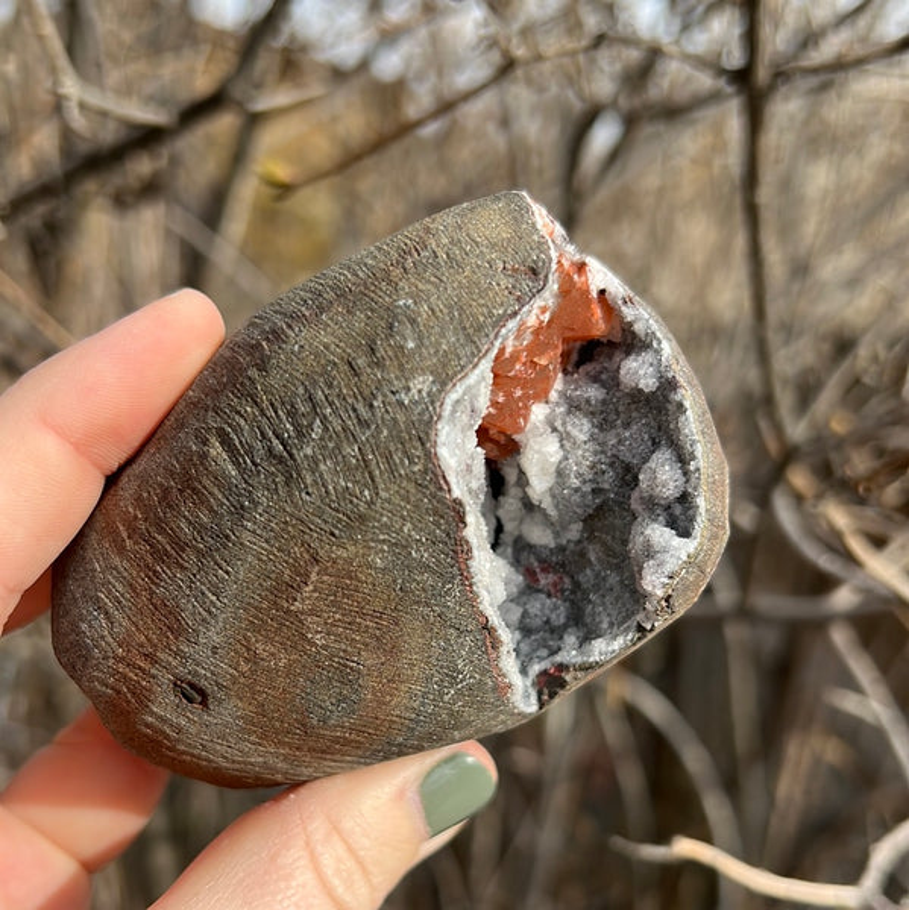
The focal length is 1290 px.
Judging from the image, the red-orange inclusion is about 1.0 inches long.
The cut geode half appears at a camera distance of 5.5 inches.
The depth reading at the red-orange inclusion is 5.9 inches.
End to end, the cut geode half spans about 3.1 inches.
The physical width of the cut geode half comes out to 2.2 inches.
